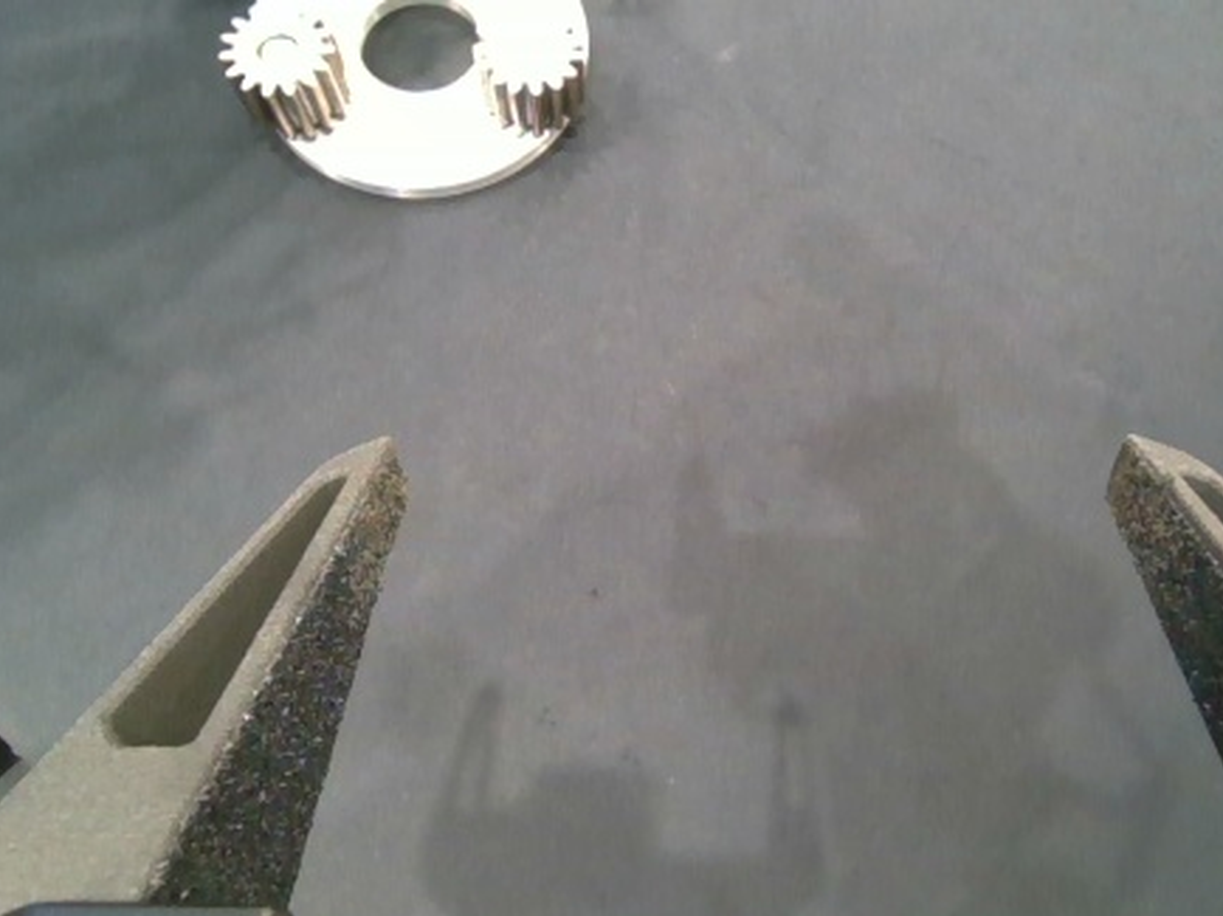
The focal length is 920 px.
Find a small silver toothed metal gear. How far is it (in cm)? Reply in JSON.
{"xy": [531, 57], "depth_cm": 35.2}
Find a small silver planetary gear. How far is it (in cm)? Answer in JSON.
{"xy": [398, 142], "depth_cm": 36.5}
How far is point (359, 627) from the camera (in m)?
0.11
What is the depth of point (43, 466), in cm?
32.9
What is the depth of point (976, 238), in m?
0.38
